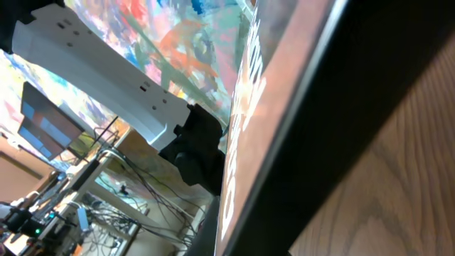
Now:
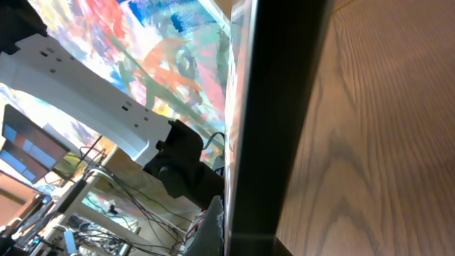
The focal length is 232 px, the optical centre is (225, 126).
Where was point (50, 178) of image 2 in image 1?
[65, 156]
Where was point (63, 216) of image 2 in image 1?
[77, 194]
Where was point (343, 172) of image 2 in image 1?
[374, 171]
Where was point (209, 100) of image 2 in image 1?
[224, 87]
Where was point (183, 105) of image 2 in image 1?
[197, 91]
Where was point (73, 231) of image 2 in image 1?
[86, 208]
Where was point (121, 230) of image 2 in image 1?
[131, 210]
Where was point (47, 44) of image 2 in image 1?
[64, 15]
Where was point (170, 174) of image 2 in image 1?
[187, 161]
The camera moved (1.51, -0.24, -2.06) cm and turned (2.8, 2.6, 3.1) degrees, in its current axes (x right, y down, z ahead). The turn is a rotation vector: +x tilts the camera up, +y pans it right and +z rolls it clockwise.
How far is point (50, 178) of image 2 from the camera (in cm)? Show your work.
In image 1: (65, 156)
Lens distortion: small
Without the rotation = (65, 156) rotated by (-2.8, -2.6, -3.1) degrees = (50, 178)
Disparity in x = 50 - 50 = 0 px, too small to triangulate
Depth ~ 216.5 cm
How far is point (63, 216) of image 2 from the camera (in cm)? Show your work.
In image 1: (77, 194)
Lens distortion: small
Without the rotation = (77, 194) rotated by (-2.8, -2.6, -3.1) degrees = (63, 217)
Disparity in y = 217 - 216 = 1 px, too small to triangulate
Depth ~ 111.1 cm
